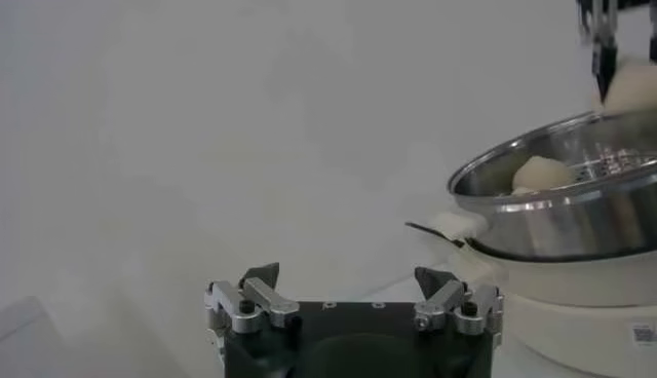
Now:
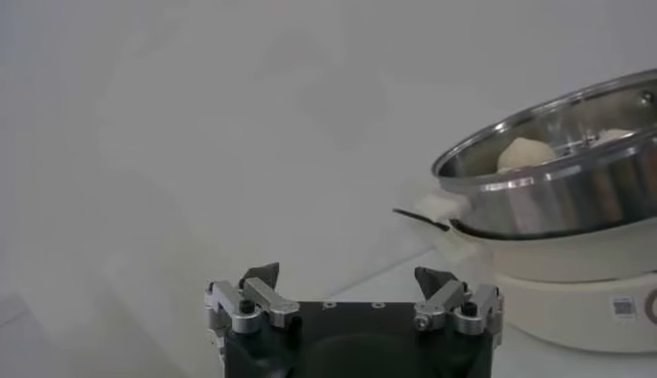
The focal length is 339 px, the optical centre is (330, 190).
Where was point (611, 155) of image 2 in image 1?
[633, 182]
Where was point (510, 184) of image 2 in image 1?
[528, 206]
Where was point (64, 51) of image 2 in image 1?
[89, 61]
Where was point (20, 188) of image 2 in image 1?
[42, 193]
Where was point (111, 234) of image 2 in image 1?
[127, 240]
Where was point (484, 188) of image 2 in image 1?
[500, 208]
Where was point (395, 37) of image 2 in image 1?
[411, 51]
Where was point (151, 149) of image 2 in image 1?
[168, 157]
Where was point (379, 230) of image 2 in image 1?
[390, 242]
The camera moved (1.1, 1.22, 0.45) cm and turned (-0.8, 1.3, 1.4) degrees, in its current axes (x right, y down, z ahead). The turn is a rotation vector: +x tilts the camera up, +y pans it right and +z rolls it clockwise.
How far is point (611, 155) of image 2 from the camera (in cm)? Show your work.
In image 1: (633, 182)
Lens distortion: small
Without the rotation = (633, 182) rotated by (0.8, -1.3, -1.4) degrees = (619, 170)
Disparity in y = 170 - 155 = 15 px
Pixels from centre = 170 - 190 = -20 px
Depth = (focal length * move down - pixels from centre * move ahead) / disparity = (339 * 1.22 - (-20) * 0.45) / 15 = (413.58 - (-9)) / 15 = 422.58 / 15 = 28.2 cm
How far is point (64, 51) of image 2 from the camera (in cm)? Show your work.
In image 1: (89, 61)
Lens distortion: small
Without the rotation = (89, 61) rotated by (0.8, -1.3, -1.4) degrees = (73, 59)
Disparity in x = 73 - 64 = 9 px, too small to triangulate
Depth: about 55.3 cm
